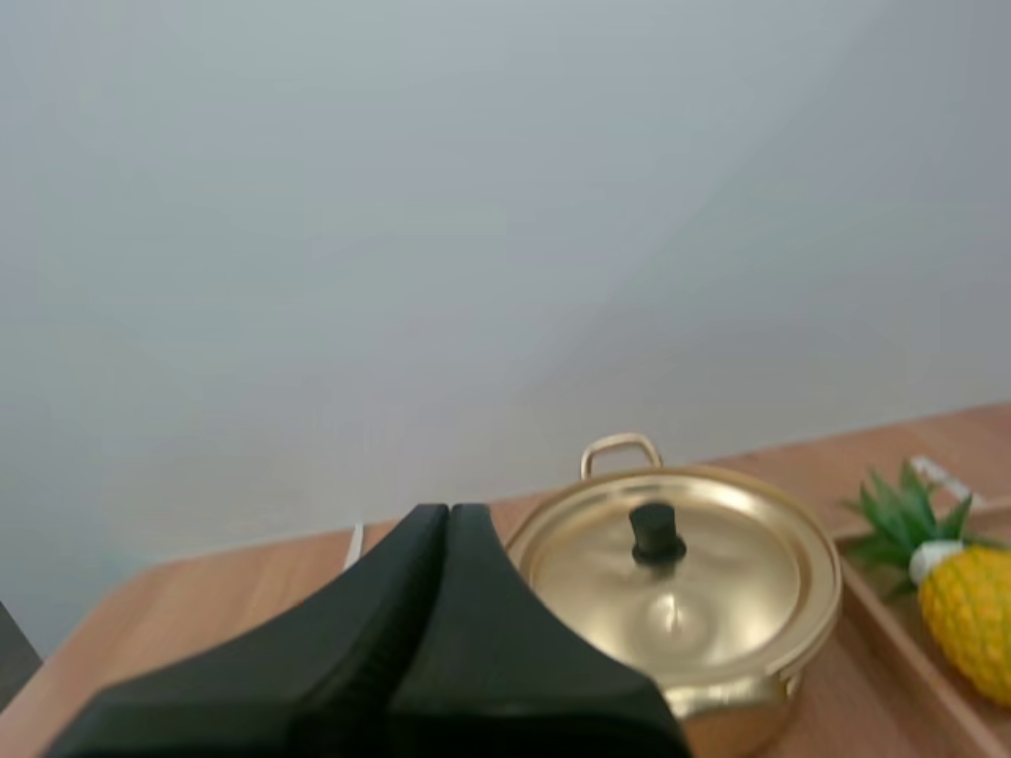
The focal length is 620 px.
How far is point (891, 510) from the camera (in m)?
0.332
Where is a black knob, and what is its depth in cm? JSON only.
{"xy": [661, 545], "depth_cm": 30.1}
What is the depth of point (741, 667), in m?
0.244
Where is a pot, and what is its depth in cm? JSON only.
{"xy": [692, 572], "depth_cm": 29.5}
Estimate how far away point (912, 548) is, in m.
0.314
